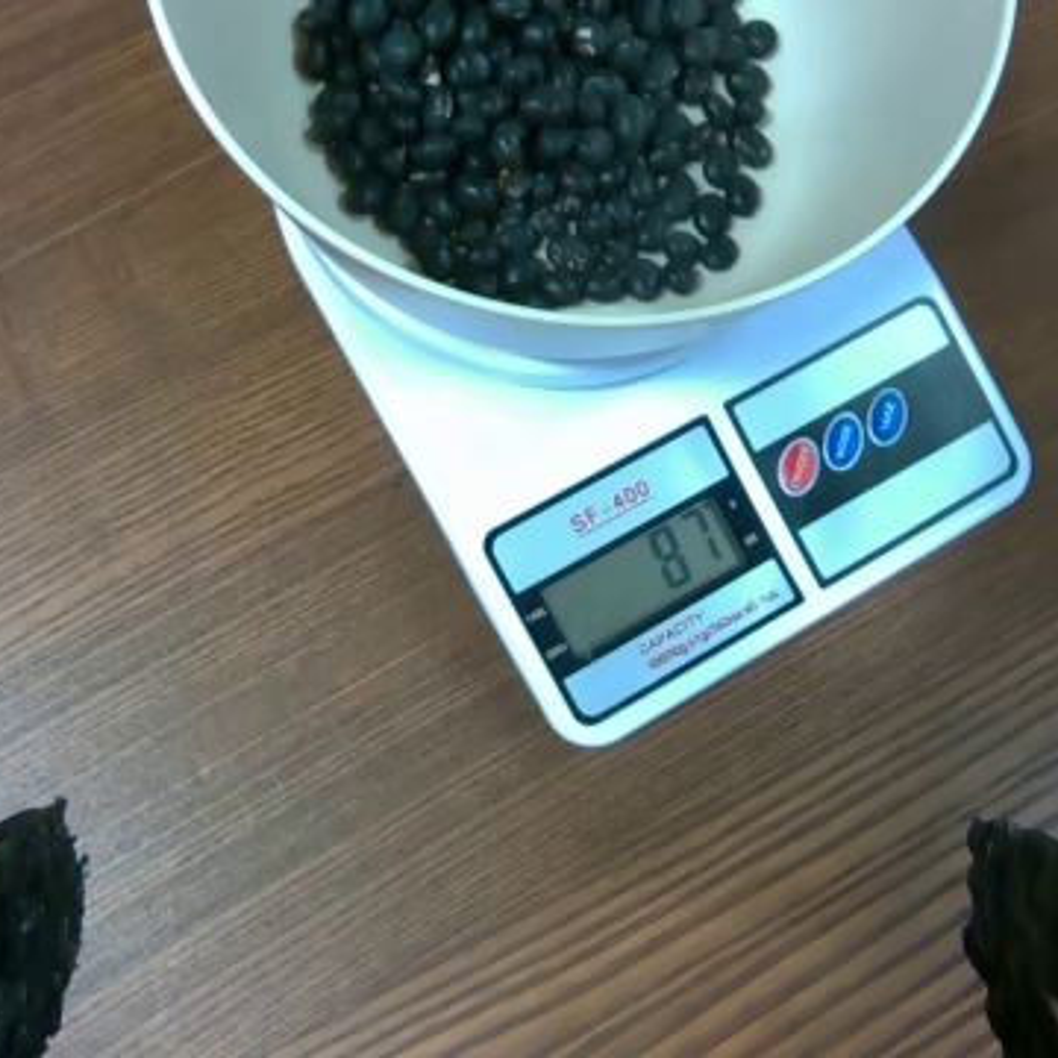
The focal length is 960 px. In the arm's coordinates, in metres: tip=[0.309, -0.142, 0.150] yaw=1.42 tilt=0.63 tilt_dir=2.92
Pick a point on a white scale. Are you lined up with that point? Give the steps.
White scale: at (677, 498)
Going straight down, the gripper lands at: (509, 760)
Offset right in the image ≈ 0.042 m
Offset up in the image ≈ 0.069 m
Image right, in the arm's axes = (cos(yaw), sin(yaw)) = (cos(1.42), sin(1.42)) = (0.150, 0.989)
Image up, in the arm's axes = (-sin(yaw), cos(yaw)) = (-0.989, 0.150)
Move = offset right · image right + offset up · image up = 0.042 · (0.150, 0.989) + 0.069 · (-0.989, 0.150) = (-0.062, 0.052) m
Goal = tip + move = (0.309, -0.142) + (-0.062, 0.052) = (0.247, -0.090) m
Distance to move = √((-0.062)² + 0.052²) = 0.081 m
Lined up (within 0.02 m)? 0.081 ≥ 0.02, so no
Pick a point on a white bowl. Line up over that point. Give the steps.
White bowl: at (886, 63)
Going straight down, the gripper lands at: (509, 760)
Offset right in the image ≈ 0.083 m
Offset up in the image ≈ 0.162 m
Image right, in the arm's axes = (cos(yaw), sin(yaw)) = (cos(1.42), sin(1.42)) = (0.150, 0.989)
Image up, in the arm's axes = (-sin(yaw), cos(yaw)) = (-0.989, 0.150)
Move = offset right · image right + offset up · image up = 0.083 · (0.150, 0.989) + 0.162 · (-0.989, 0.150) = (-0.148, 0.106) m
Goal = tip + move = (0.309, -0.142) + (-0.148, 0.106) = (0.161, -0.036) m
Distance to move = √((-0.148)² + 0.106²) = 0.182 m
Lined up already (within 0.02 m)? 0.182 ≥ 0.02, so no
